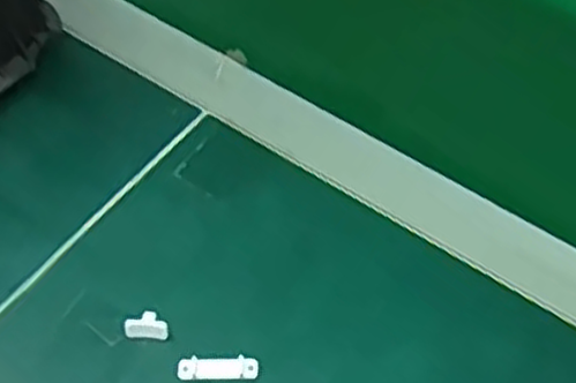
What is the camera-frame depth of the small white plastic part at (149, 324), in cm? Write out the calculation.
Edge pixels: (123, 324), (168, 327)
True size across the view ≈ 2.2 cm
Size in pixels = √((168 - 123)² + (327 - 324)²) = 45 px
Focal length ≈ 840 px
Depth = focal length × true size / size in pixels = 840 × 2.2 / 45 = 41.1 cm
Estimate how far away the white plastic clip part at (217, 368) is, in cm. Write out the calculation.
Edge pixels: (176, 369), (259, 367)
True size across the view ≈ 3.9 cm
Size in pixels = √((259 - 176)² + (369 - 367)²) = 83 px
Depth = focal length × true size / size in pixels = 840 × 3.9 / 83 = 39.5 cm
